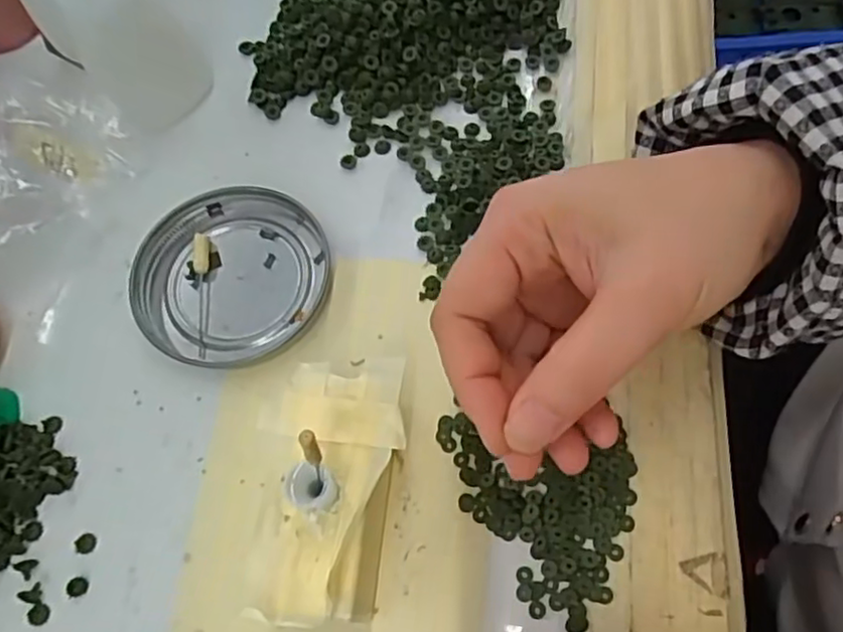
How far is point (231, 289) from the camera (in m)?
0.28
